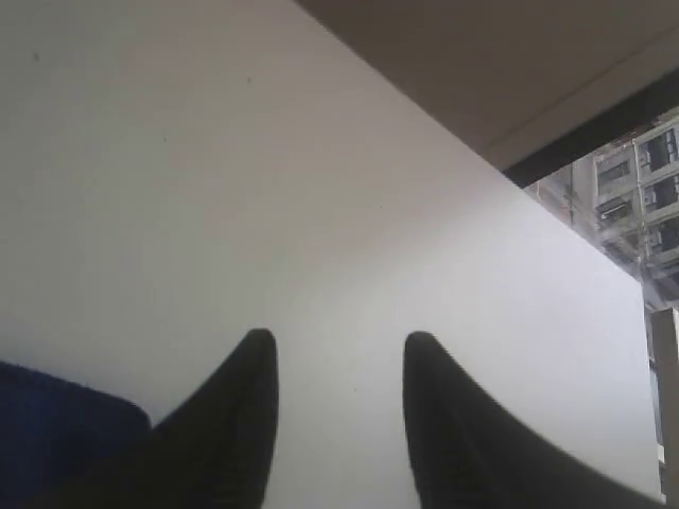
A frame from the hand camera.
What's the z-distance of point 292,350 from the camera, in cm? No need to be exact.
25 cm
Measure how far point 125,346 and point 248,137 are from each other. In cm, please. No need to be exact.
13 cm
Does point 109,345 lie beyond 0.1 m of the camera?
Yes
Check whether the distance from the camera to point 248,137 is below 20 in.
Yes
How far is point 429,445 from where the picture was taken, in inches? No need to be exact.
4 in
